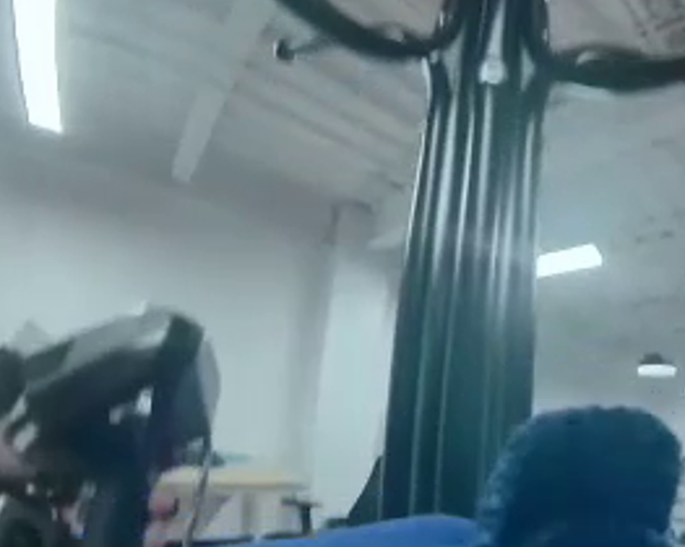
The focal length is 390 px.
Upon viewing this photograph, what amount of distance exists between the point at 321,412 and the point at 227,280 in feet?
4.173

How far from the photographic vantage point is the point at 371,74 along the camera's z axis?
225.4 centimetres

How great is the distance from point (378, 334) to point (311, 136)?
1.703m

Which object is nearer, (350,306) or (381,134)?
(381,134)

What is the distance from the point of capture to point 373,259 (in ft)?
11.949

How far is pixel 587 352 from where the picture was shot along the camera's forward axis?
4.255 meters

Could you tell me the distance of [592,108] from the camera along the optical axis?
71.32 inches

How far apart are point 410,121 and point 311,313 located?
1.748 meters

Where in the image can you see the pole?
(472, 227)

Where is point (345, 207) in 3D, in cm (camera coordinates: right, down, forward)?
(1.4, -58.6, 364.8)

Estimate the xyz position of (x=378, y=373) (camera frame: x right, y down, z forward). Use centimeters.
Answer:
(29.6, 87.4, 344.2)

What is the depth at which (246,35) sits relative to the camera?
184.6cm

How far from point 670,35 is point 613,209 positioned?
1718 millimetres

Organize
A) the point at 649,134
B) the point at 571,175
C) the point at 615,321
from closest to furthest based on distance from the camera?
1. the point at 649,134
2. the point at 571,175
3. the point at 615,321

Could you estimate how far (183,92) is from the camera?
8.743ft

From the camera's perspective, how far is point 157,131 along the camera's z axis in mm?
3126

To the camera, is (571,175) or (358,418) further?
(358,418)

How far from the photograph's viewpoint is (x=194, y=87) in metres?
2.613
